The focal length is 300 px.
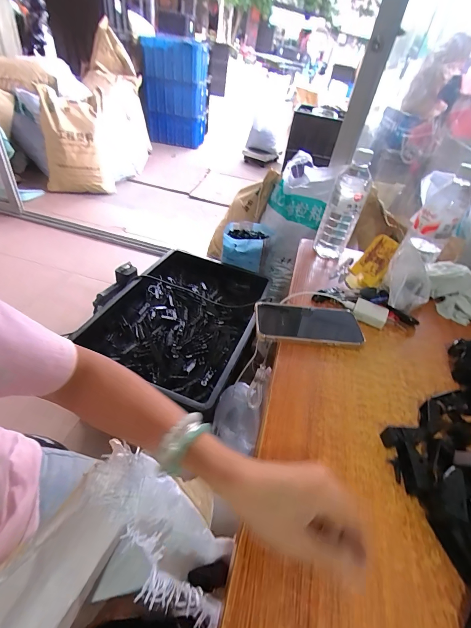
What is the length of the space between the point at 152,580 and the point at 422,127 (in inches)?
105.60

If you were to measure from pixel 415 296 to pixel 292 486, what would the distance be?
43.4 centimetres

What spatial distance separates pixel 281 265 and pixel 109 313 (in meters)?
0.70

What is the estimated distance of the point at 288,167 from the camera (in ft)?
4.25

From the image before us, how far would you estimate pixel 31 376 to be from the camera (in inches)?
10.23

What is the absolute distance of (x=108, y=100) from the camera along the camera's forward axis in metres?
2.30

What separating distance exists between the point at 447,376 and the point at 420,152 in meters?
2.32

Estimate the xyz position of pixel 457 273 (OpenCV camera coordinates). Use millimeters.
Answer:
(426, -79, 575)

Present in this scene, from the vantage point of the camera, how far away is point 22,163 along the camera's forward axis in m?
2.22

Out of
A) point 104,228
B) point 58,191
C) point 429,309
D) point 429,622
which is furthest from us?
point 58,191

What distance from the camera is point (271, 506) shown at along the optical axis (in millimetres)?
222

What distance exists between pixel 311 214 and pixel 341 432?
100.8 cm

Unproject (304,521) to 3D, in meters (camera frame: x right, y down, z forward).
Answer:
(0.049, 0.148, 0.214)

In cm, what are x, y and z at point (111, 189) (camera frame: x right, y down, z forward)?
(-93.7, -94.3, 226.8)

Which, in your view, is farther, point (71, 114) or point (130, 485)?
point (71, 114)

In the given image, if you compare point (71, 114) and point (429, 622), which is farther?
point (71, 114)

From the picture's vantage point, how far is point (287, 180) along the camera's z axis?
52.82 inches

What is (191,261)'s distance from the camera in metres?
1.16

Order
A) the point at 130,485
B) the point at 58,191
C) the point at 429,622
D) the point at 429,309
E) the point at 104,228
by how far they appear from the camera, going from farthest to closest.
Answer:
the point at 58,191
the point at 104,228
the point at 429,309
the point at 130,485
the point at 429,622

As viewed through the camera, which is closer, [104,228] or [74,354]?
[74,354]

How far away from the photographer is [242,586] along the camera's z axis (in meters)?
0.24

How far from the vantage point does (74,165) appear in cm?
195.6

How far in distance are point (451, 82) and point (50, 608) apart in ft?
8.87
